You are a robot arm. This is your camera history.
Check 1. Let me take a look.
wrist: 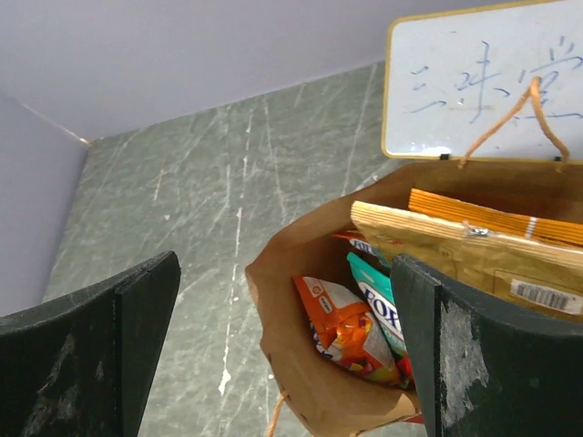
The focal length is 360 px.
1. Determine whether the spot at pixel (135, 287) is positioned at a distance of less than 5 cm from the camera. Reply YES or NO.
NO
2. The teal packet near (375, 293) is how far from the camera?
40.0 cm
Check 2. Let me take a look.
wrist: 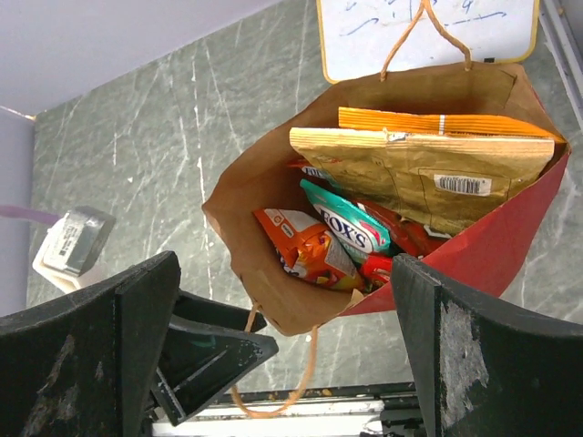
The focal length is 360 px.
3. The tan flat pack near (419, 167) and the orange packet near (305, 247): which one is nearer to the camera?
the tan flat pack
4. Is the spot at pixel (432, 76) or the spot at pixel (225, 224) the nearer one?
the spot at pixel (432, 76)
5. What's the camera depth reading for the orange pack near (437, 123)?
28.5 cm
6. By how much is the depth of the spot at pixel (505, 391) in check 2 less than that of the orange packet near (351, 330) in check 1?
30.1 cm
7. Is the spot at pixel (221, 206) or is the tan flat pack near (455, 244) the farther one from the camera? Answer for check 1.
the spot at pixel (221, 206)
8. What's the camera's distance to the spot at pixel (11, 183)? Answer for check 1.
80.9 cm
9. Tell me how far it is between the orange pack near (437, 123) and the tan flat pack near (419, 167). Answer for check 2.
4.1 cm
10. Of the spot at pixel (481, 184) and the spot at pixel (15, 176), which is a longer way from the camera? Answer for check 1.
the spot at pixel (15, 176)
